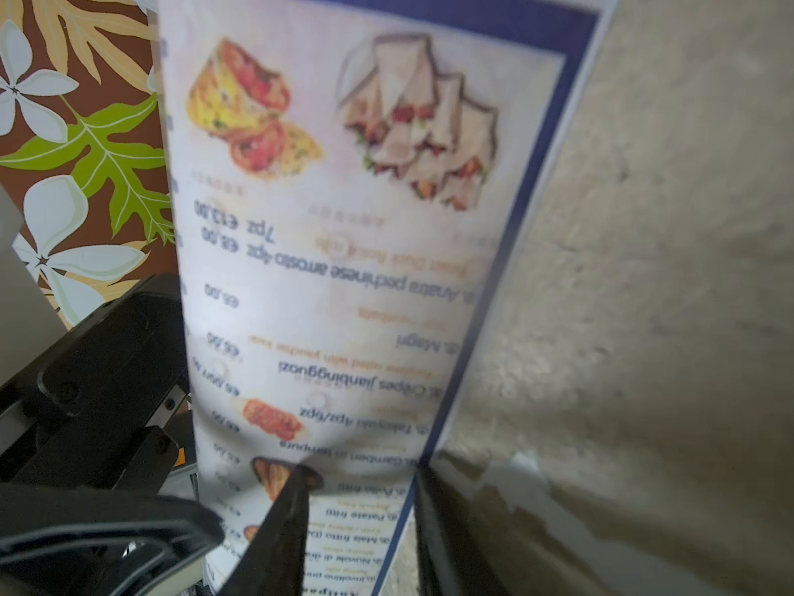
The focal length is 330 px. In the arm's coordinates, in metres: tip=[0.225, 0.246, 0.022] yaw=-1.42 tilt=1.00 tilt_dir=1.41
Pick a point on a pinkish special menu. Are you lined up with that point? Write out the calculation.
Pinkish special menu: at (366, 125)
Where the gripper would land if lowered vertically: (374, 481)
Offset right in the image ≈ 0.019 m (as if seen from straight overhead; perspective puts the point's pixel left of the landing spot)
Offset up in the image ≈ 0.084 m
Image right, in the arm's axes = (cos(yaw), sin(yaw)) = (cos(-1.42), sin(-1.42)) = (0.150, -0.989)
Image up, in the arm's axes = (-sin(yaw), cos(yaw)) = (0.989, 0.150)
Move = offset right × image right + offset up × image up = 0.019 × (0.150, -0.989) + 0.084 × (0.989, 0.150) = (0.086, -0.006) m
New position = tip + move = (0.225, 0.246) + (0.086, -0.006) = (0.311, 0.240) m
Distance to move = √(0.086² + (-0.006)²) = 0.086 m
Lined up (within 0.02 m)? 0.086 ≥ 0.02, so no
